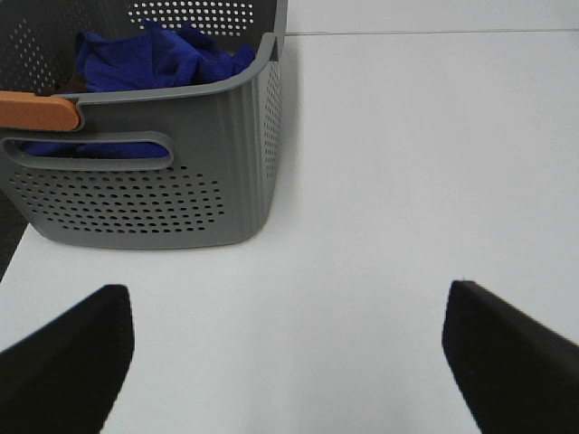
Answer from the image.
Please tell me the depth of the grey perforated basket near column 182, row 171 as seen from the camera. [centimeters]
33.9 centimeters.
up or down in the cam view to aim at the towel near column 154, row 60
Up.
What's the vertical misalignment between the gripper heading and the orange handle grip near column 37, row 110, seen in the wrist cam, in centimeters?
2.3 centimeters up.
Do I correct left or right to get aligned with the grey perforated basket near column 182, row 171?
Left.
